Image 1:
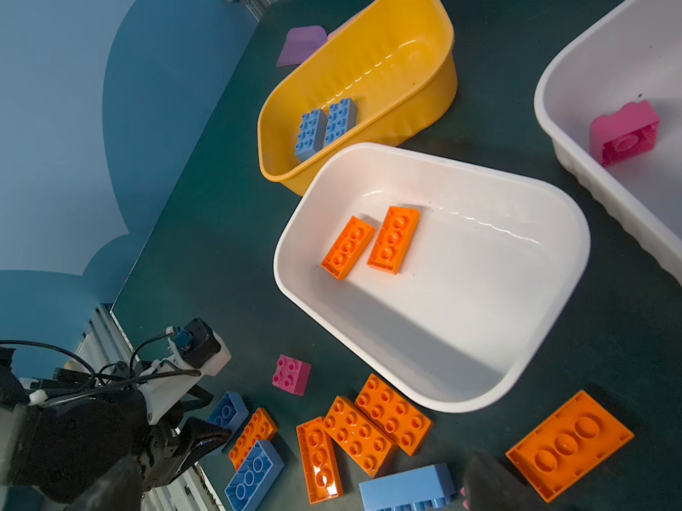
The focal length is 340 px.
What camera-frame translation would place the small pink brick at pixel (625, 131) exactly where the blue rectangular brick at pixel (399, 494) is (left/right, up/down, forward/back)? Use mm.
Left: 155 mm, down: 246 mm and forward: 13 mm

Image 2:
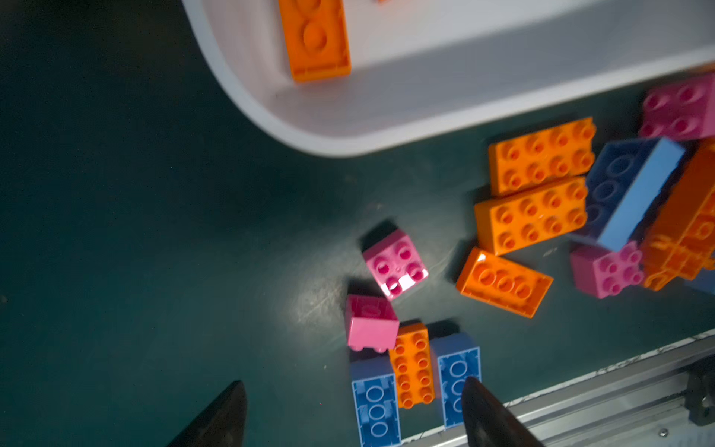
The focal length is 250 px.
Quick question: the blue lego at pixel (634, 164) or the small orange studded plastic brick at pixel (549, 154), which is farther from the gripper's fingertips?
The blue lego

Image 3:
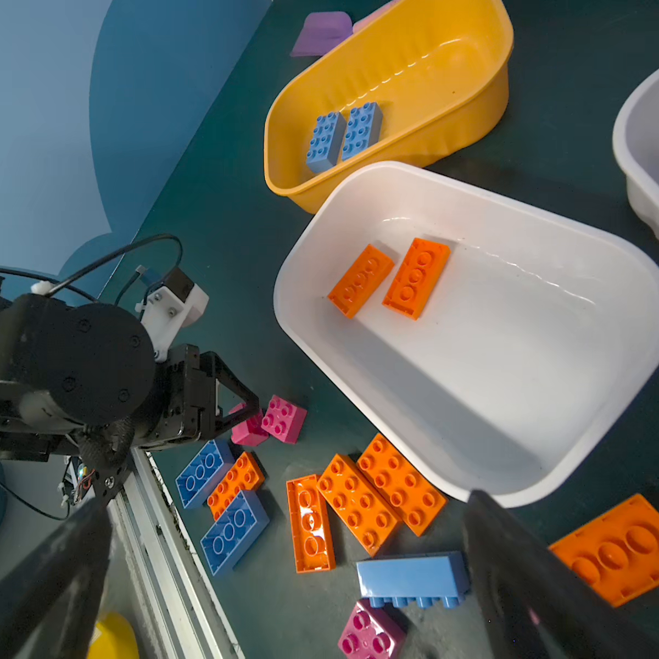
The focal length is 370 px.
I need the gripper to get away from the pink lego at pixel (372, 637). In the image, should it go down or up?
Up

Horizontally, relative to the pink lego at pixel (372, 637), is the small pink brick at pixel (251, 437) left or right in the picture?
Left

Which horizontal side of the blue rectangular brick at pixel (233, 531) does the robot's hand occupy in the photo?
Right

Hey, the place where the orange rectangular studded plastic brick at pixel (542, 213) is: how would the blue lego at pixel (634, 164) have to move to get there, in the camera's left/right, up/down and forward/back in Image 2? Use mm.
Left: 53 mm, down: 28 mm and forward: 6 mm

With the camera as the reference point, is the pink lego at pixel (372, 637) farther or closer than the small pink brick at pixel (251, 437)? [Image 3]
Closer

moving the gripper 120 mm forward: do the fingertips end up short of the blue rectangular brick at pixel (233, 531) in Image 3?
Yes

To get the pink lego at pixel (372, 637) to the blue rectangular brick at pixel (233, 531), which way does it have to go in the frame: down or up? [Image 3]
Up

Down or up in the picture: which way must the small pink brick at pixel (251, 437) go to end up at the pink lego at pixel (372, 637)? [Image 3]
Down

